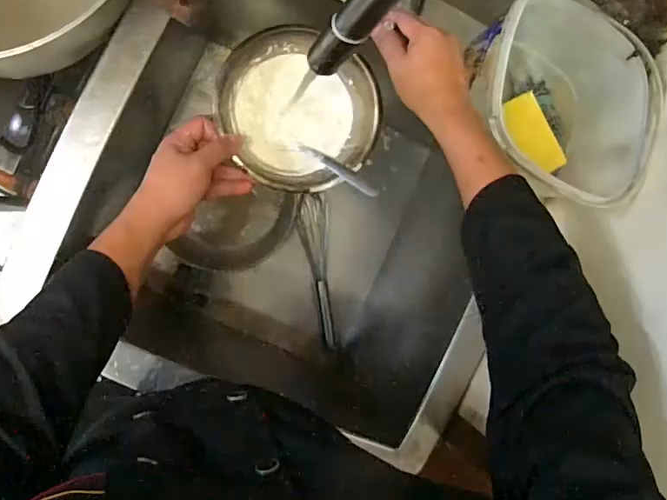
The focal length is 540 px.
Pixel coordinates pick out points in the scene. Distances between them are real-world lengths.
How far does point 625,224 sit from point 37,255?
694 millimetres

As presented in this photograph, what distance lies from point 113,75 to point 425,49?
1.190 ft

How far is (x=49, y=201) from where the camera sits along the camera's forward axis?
575mm

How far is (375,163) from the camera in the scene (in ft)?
3.663

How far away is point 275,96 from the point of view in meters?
0.578

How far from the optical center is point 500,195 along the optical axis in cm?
45.1

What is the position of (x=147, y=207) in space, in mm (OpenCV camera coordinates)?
(-164, -37, 454)

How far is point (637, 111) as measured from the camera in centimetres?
56.7

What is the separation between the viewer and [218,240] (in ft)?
3.151

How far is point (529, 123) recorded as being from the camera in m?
0.635

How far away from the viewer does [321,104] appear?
1.946ft

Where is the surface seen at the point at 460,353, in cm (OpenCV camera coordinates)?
(17.7, 14.0, 71.3)

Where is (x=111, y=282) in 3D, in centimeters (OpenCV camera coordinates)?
(-18.5, 2.9, 42.3)

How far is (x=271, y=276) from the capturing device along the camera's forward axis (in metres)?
1.012
